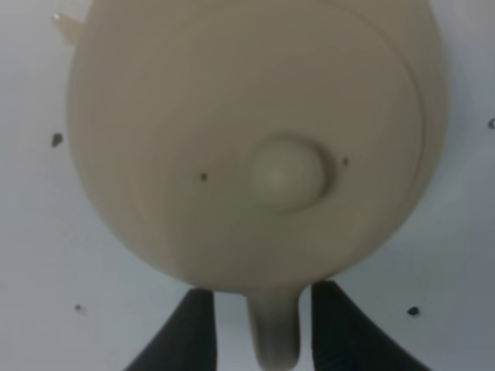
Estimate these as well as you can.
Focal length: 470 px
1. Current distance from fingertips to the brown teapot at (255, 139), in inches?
1.7
